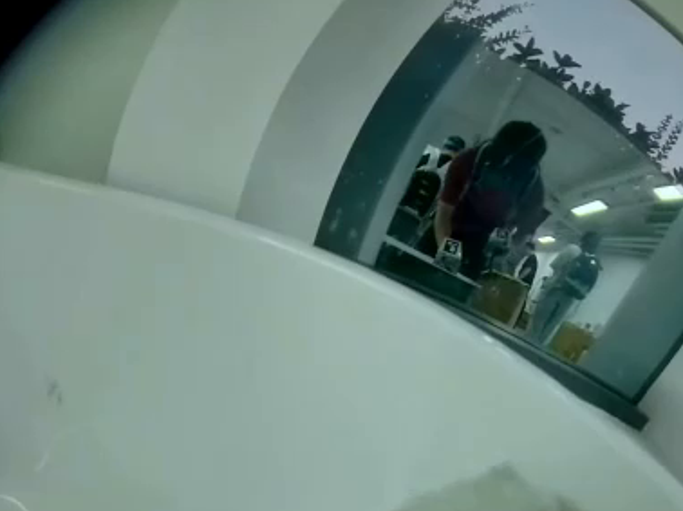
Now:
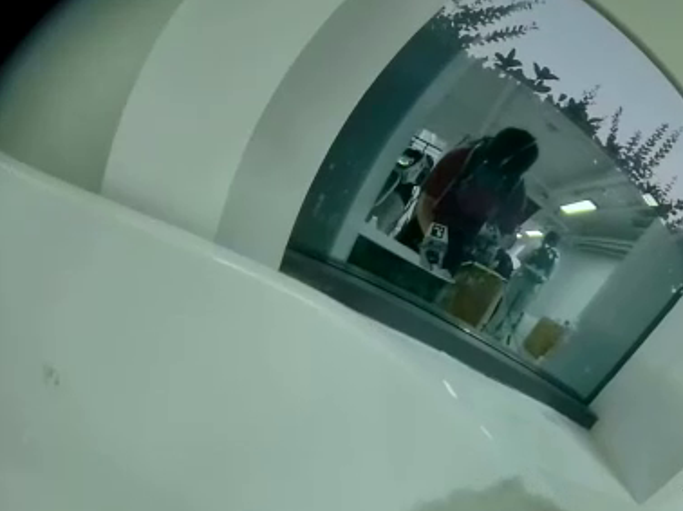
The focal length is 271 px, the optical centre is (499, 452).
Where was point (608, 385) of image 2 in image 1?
[654, 384]
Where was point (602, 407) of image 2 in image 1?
[652, 407]
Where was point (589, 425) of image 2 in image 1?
[641, 426]
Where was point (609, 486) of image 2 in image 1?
[672, 492]
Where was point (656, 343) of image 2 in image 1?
out of view
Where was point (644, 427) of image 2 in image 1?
out of view
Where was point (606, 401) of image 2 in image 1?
[655, 401]
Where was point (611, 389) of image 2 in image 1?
[659, 387]
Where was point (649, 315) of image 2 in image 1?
out of view
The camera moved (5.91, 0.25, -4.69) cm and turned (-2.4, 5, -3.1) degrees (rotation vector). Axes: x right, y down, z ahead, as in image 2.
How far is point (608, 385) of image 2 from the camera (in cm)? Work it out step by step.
Same point in image 1: (654, 384)
Lens distortion: too large to triangulate
Depth by eye ≈ 77.1 cm
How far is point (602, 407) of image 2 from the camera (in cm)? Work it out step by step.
Same point in image 1: (652, 407)
Lens distortion: too large to triangulate
Depth by eye ≈ 76.6 cm
